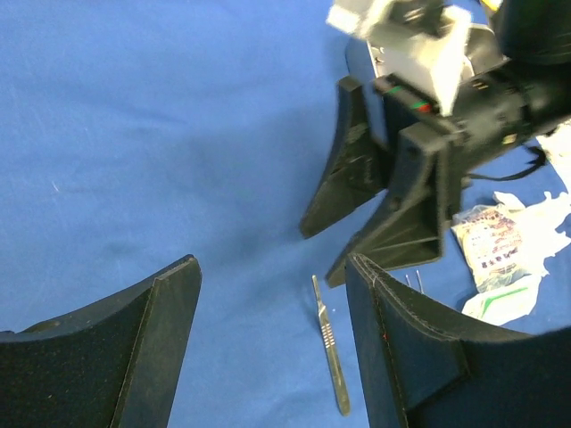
### How far away from the viewer does pixel <500, 243> sit? Round it.
Approx. 39 centimeters

### Estimate the true distance between pixel <18, 199> and pixel <303, 407>. Round it.
Approx. 27 centimeters

### From this vantage point, how far off is pixel <278, 65>? Round it.
Approx. 35 centimeters

